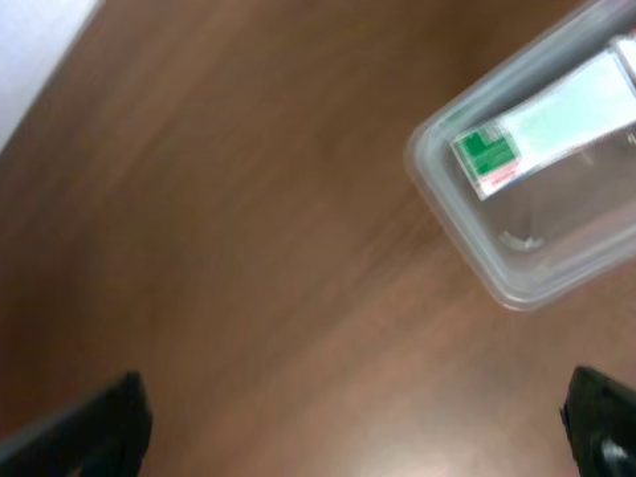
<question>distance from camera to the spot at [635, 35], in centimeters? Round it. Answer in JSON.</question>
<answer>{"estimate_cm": 27}</answer>
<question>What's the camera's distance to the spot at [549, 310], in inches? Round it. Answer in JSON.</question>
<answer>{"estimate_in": 13}</answer>
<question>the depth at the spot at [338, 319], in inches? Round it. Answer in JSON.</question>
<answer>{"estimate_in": 16}</answer>
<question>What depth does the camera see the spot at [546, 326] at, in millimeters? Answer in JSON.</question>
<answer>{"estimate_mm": 339}</answer>
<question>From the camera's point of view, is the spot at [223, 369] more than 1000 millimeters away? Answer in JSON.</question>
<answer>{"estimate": false}</answer>
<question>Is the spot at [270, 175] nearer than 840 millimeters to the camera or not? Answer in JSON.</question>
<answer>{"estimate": true}</answer>
